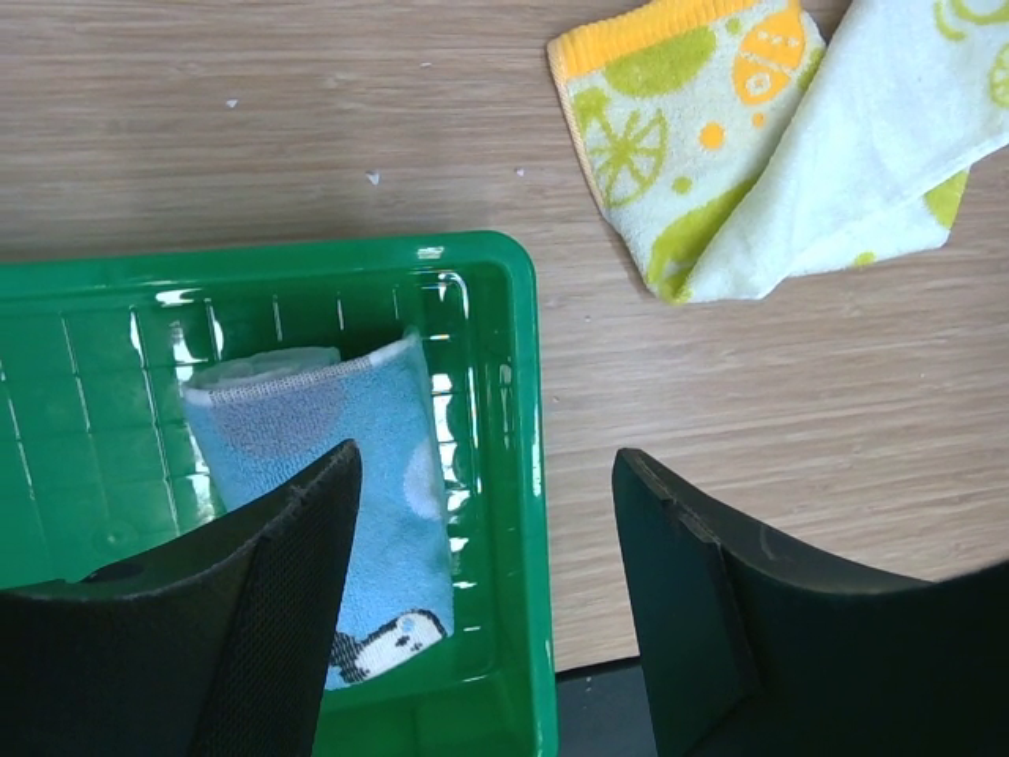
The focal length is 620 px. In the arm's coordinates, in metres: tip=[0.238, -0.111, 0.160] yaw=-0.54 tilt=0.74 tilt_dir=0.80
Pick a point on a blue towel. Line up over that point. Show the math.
Blue towel: pixel (268, 413)
Spot straight below the gripper: (430, 369)
Error right in the image ≈ -0.064 m
Error up in the image ≈ -0.004 m
Image right, in the arm's axes = (cos(yaw), sin(yaw)) = (cos(-0.54), sin(-0.54)) = (0.858, -0.514)
Image up, in the arm's axes = (-sin(yaw), cos(yaw)) = (0.514, 0.858)
Move = error right × image right + error up × image up = -0.064 × (0.858, -0.514) + (-0.004) × (0.514, 0.858) = (-0.057, 0.029) m
Goal = tip + move = (0.238, -0.111) + (-0.057, 0.029) = (0.181, -0.082) m
Length of the move = √((-0.057)² + 0.029²) = 0.064 m
Lined up already (within 0.02 m)? 0.064 ≥ 0.02, so no
